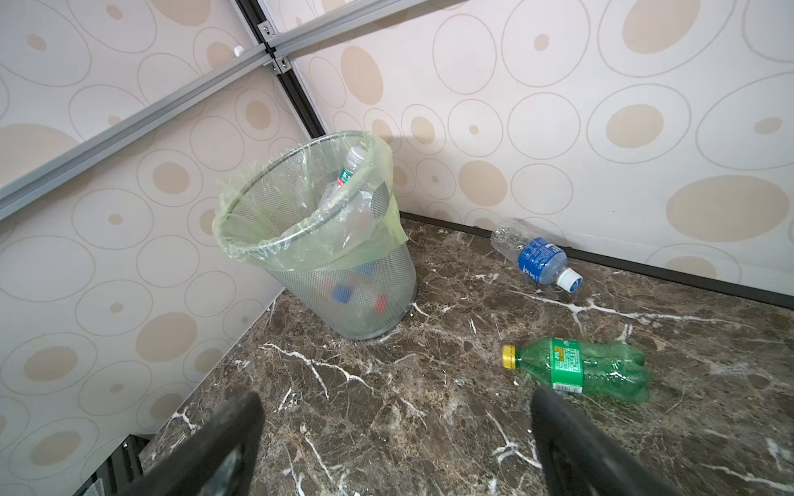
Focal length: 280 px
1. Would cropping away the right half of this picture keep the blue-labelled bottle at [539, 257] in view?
no
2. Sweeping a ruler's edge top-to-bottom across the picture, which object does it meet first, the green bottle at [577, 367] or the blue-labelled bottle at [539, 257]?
the blue-labelled bottle
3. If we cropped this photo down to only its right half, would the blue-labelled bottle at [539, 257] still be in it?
yes
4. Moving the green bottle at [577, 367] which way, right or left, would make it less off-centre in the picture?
left
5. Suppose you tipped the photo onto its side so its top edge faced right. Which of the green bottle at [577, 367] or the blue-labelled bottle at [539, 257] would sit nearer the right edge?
the blue-labelled bottle
